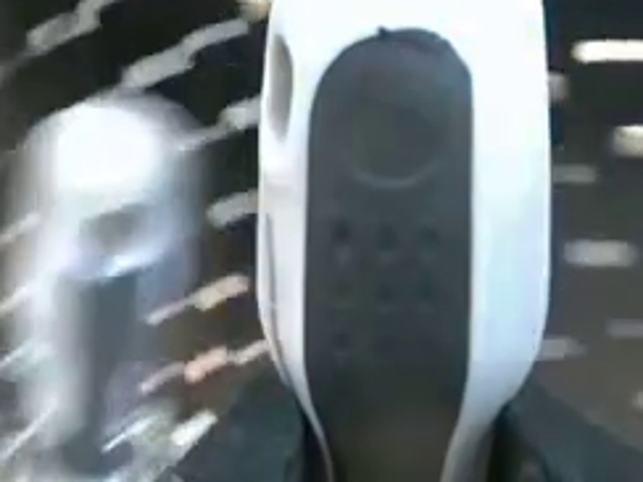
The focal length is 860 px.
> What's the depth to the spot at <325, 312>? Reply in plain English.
8.0 centimetres.
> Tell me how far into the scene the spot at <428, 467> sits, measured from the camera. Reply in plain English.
8.5 centimetres.
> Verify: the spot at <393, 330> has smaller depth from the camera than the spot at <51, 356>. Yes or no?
Yes.
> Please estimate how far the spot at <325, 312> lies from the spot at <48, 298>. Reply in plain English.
Roughly 9.0 centimetres.
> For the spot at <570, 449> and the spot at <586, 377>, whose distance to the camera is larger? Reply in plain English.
That's the spot at <586, 377>.
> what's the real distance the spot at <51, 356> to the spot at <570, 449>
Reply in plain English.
Around 11.5 centimetres, point to point.
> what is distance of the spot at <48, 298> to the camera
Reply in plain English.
Somewhere near 15.4 centimetres.
